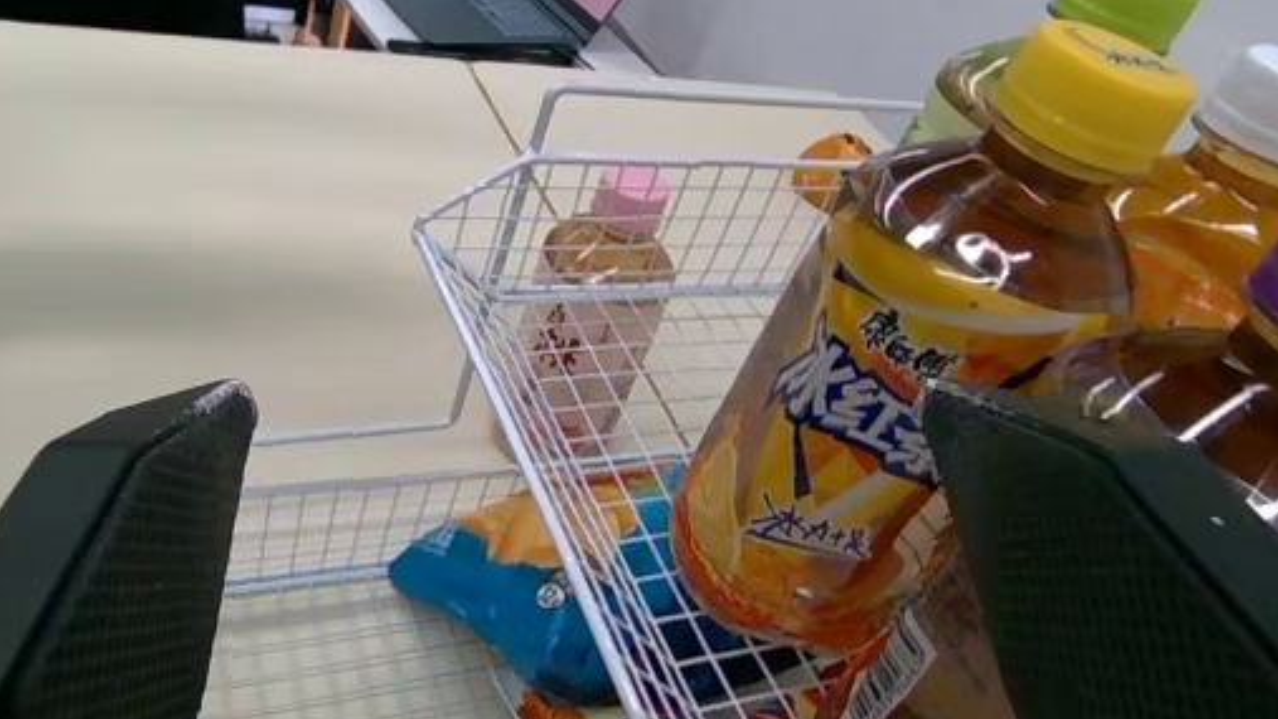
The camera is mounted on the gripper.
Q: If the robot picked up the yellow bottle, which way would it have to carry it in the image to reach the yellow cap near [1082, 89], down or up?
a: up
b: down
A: a
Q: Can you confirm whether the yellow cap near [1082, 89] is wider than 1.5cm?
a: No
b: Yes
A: b
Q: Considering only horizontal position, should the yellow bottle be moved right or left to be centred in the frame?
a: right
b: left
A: b
